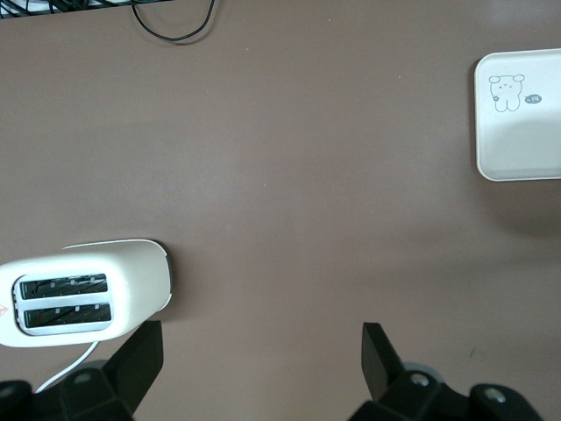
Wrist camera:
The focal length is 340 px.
**What's the distance to the surface at <96, 321> from the camera position?**
49.9 centimetres

**Report the depth value at the surface at <113, 396>.**
9.0 centimetres

**Is the surface at <391, 393> nearer to the point the photo was taken from than the surface at <479, 325>? Answer yes or no.**
yes

**Looking at this photo, what's the depth of the surface at <39, 120>?**
63.7 centimetres

**Find the depth of the surface at <279, 385>.**
63.4 centimetres

**How far is the surface at <506, 322> from me, looking through this camera?**
61.0 centimetres

